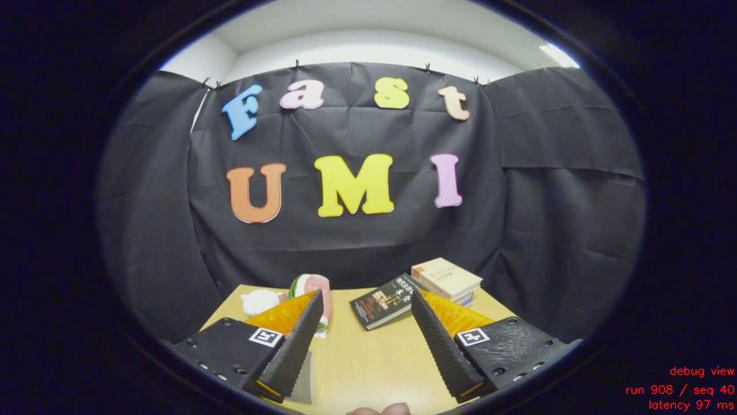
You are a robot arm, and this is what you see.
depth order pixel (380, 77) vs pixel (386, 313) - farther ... pixel (380, 77)
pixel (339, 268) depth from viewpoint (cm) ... 84
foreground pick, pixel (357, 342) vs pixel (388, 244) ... pixel (357, 342)
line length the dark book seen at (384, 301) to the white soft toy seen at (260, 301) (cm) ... 44
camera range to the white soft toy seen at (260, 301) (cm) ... 47
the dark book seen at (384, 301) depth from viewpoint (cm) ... 57
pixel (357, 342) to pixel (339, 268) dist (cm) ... 45
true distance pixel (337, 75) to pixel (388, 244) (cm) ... 106
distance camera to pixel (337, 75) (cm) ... 72
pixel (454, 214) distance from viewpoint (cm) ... 92
